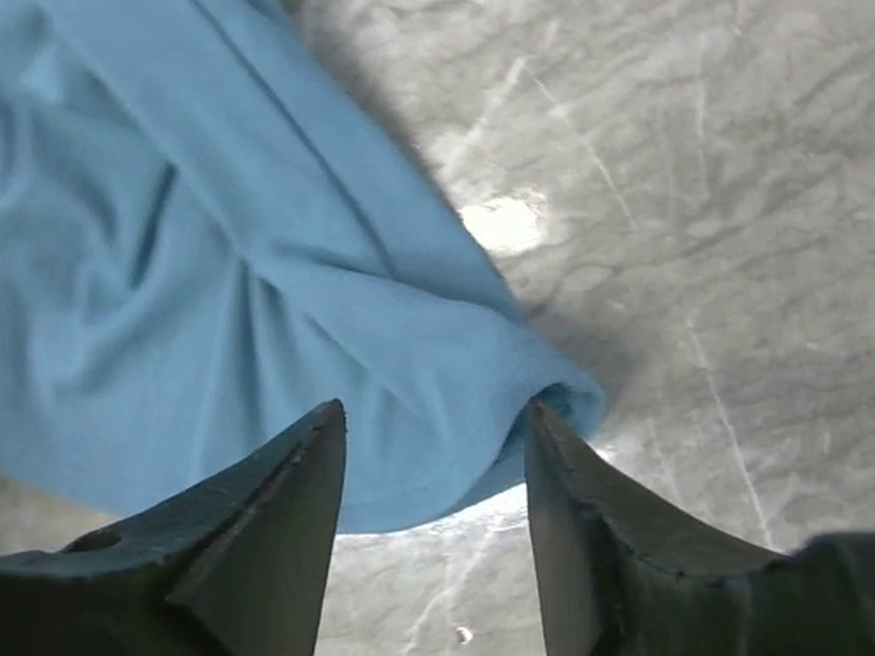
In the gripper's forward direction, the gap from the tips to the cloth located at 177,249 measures 0.128 meters.
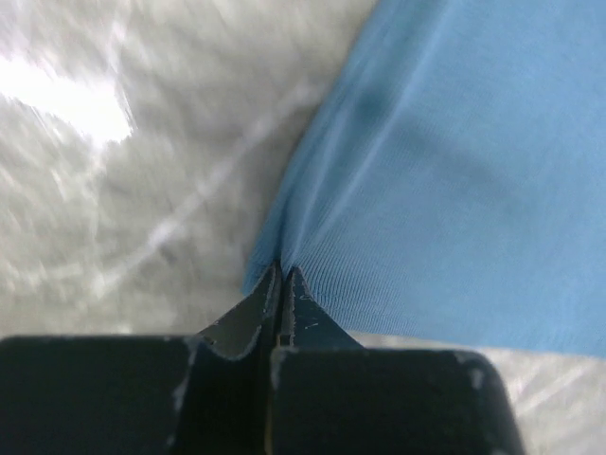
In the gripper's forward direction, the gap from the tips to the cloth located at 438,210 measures 0.033 meters.
